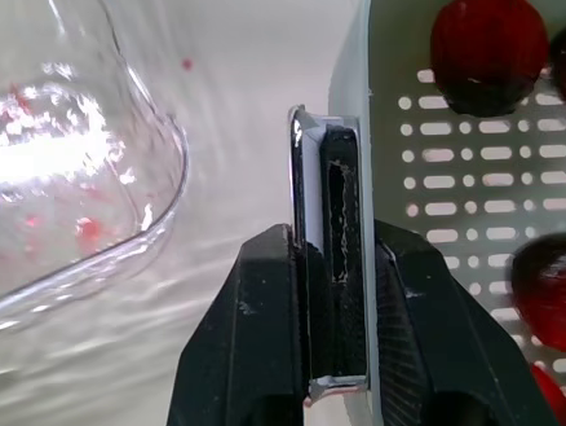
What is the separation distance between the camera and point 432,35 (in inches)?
4.87

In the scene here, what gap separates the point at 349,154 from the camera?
8.1 cm

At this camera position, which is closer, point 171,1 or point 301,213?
point 301,213

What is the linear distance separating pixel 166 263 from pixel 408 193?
6.26 inches

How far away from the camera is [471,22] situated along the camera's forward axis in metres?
0.12

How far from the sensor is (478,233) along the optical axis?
0.14m

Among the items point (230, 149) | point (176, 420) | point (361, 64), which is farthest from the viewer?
point (230, 149)

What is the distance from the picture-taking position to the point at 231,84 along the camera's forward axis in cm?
30.0

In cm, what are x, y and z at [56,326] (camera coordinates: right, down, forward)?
(-10.6, 5.3, 23.6)

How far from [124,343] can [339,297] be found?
18.9 centimetres

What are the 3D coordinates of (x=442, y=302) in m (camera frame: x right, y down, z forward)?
(0.021, 0.012, 0.066)

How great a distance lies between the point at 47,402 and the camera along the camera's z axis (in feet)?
0.74

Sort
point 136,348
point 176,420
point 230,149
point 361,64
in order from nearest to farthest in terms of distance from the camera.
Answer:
point 176,420
point 361,64
point 136,348
point 230,149

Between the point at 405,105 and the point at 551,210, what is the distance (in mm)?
50

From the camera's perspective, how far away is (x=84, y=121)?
0.28 m

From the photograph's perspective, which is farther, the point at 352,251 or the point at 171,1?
the point at 171,1

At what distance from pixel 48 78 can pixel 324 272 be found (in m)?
0.26

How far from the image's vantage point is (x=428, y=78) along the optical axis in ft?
0.43

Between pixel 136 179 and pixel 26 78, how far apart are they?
0.09 metres

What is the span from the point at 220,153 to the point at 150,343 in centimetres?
10.7

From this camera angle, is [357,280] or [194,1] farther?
[194,1]

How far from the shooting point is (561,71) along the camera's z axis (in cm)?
13.2

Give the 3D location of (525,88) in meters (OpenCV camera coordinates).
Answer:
(0.060, -0.031, 0.124)
